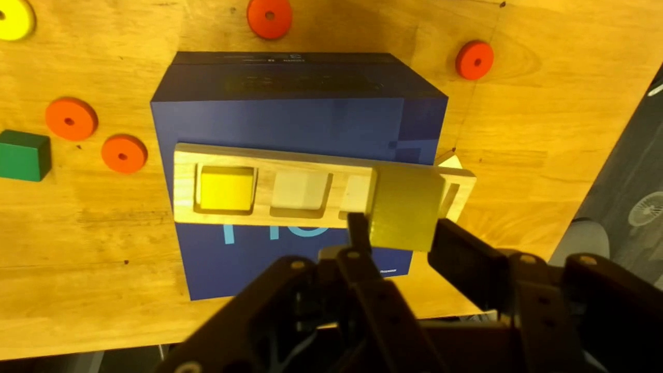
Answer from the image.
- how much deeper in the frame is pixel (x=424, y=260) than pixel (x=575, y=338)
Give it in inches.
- Approximately 17.6 in
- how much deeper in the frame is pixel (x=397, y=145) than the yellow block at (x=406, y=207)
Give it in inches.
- Approximately 4.6 in
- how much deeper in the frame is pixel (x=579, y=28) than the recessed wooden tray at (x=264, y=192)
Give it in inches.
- Approximately 5.1 in
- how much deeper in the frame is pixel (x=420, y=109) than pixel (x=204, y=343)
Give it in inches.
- Approximately 6.9 in
